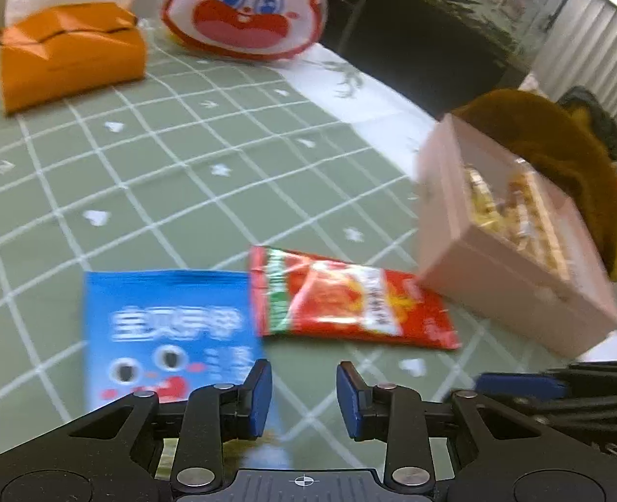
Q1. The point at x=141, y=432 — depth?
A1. Approximately 0.070 metres.

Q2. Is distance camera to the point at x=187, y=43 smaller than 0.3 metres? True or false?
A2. False.

